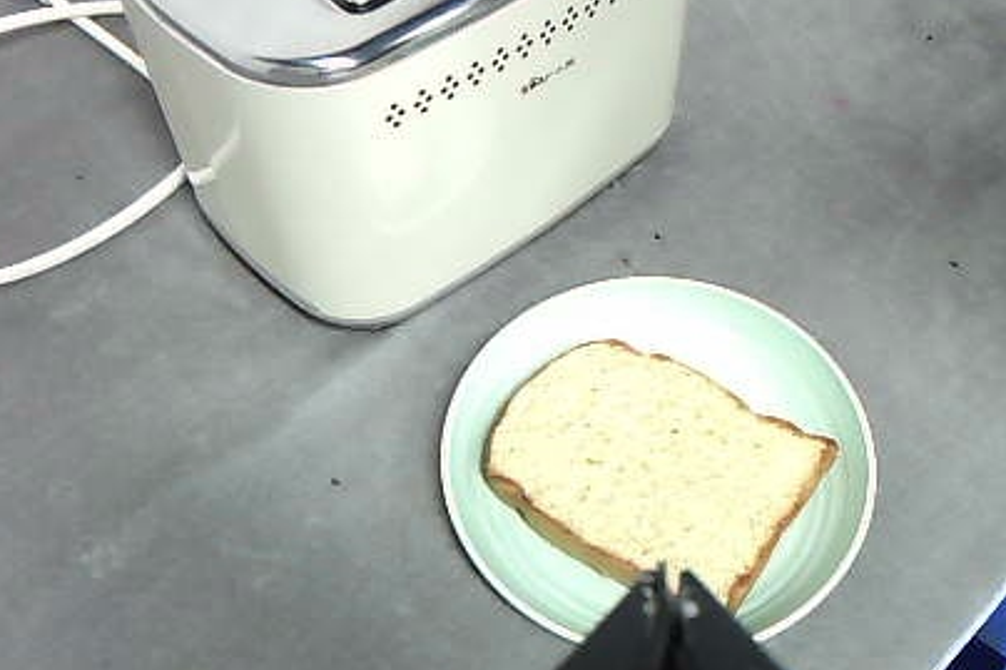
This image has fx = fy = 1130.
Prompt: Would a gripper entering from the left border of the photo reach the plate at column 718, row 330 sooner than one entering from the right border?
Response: No.

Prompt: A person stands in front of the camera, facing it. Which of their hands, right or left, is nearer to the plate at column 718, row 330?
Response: Left.

